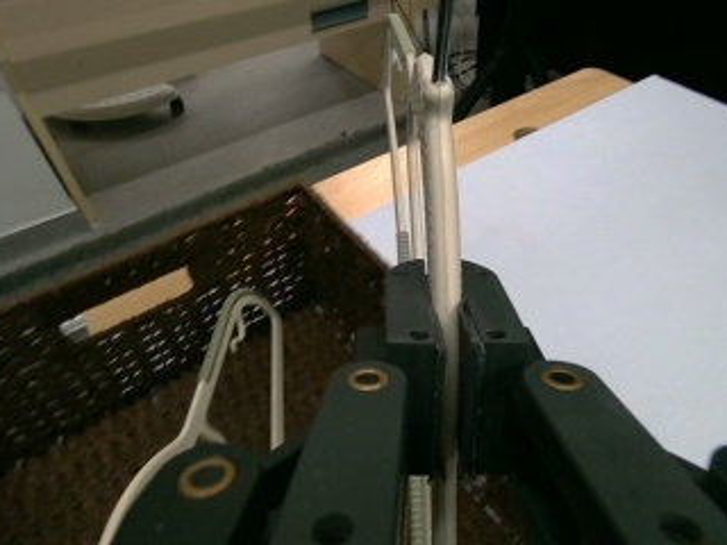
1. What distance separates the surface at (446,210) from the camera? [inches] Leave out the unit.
3.6
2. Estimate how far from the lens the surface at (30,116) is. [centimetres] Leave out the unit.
119.4
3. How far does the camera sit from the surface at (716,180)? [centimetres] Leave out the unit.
52.8
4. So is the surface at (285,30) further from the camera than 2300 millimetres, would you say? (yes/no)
No
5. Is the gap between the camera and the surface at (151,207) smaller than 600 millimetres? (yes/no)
No
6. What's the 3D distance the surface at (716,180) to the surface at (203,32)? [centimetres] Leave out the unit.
126.2
